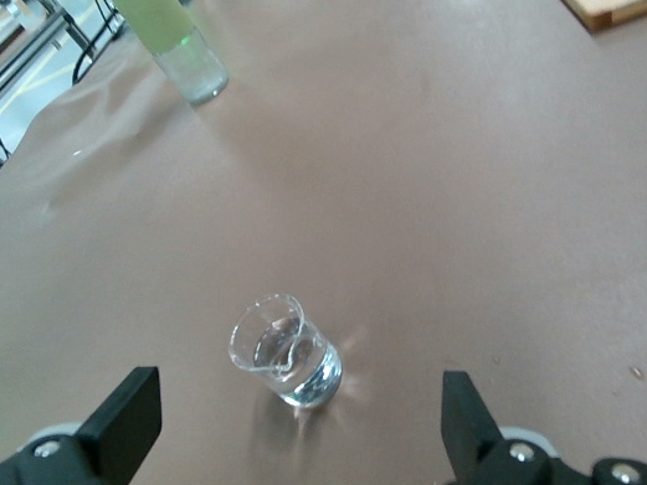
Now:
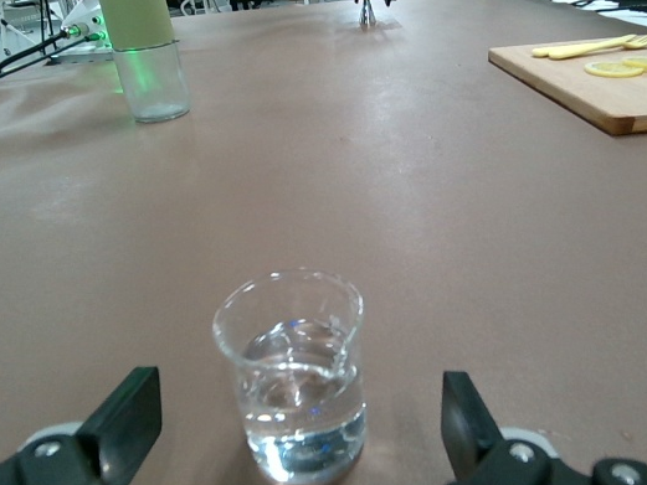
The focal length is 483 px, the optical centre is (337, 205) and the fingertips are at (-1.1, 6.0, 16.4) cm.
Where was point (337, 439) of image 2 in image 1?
[319, 380]
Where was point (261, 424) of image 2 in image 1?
[277, 382]
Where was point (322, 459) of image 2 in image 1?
[312, 394]
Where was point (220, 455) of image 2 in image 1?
[265, 396]
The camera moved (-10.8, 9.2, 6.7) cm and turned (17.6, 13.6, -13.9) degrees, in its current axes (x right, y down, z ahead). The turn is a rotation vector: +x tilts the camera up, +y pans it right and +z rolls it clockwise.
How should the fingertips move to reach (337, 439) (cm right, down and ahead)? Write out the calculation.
In image 1: (319, 380)
Lens distortion: small
With the camera's turn undone = (319, 380) rotated by (-17.6, -13.6, 13.9) degrees = (112, 563)
Shift in x = 112 − 337 = -225 px
Pixels from centre = 112 − 337 = -225 px
Depth = (focal length × move right − pixels from centre × move ahead) ÷ shift = (483 × (-10.8) − (-225) × 6.7) ÷ (-225) = (-5216.4 − (-1507.5)) ÷ (-225) = -3708.9 ÷ (-225) = 16.5 cm
Right of the camera = (x − centre x) × depth ÷ focal length = (337 − 337) × 16.5 ÷ 483 = 0.0 cm
Down from the camera = (y − centre y) × depth ÷ focal length = (439 − 205) × 16.5 ÷ 483 = 8.0 cm
Offset = (right, down, depth) − fingertips = (0.0, 8.0, 16.5) − (-1.1, 6.0, 16.4) = (1.1, 2.0, 0.1) cm
Between the fingers? no
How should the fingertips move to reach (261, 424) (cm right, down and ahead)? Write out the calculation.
In image 1: (277, 382)
Lens distortion: small
With the camera's turn undone = (277, 382) rotated by (-17.6, -13.6, 13.9) degrees = (56, 559)
Shift in x = 56 − 261 = -205 px
Pixels from centre = 56 − 337 = -281 px
Depth = (focal length × move right − pixels from centre × move ahead) ÷ shift = (483 × (-10.8) − (-281) × 6.7) ÷ (-205) = (-5216.4 − (-1882.7)) ÷ (-205) = -3333.7 ÷ (-205) = 16.3 cm
Right of the camera = (x − centre x) × depth ÷ focal length = (261 − 337) × 16.3 ÷ 483 = -2.6 cm
Down from the camera = (y − centre y) × depth ÷ focal length = (424 − 205) × 16.3 ÷ 483 = 7.4 cm
Offset = (right, down, depth) − fingertips = (-2.6, 7.4, 16.3) − (-1.1, 6.0, 16.4) = (-1.5, 1.4, -0.1) cm
Between the fingers? maybe
